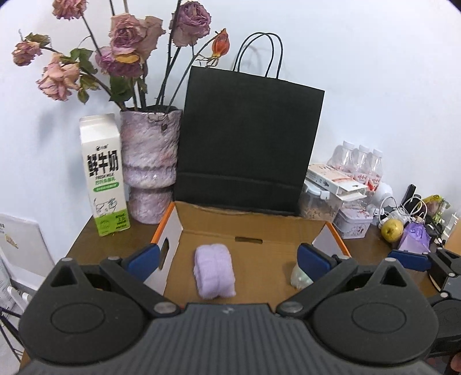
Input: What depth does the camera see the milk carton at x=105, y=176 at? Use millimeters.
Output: 341mm.
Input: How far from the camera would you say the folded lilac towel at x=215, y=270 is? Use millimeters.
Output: 311mm.
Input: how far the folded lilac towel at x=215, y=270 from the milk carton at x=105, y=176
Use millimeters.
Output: 251mm.
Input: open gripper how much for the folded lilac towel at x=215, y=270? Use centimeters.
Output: 6.2cm.
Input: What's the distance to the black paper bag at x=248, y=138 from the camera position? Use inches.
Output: 15.2in.
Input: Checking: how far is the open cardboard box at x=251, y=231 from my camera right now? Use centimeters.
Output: 43.5cm.
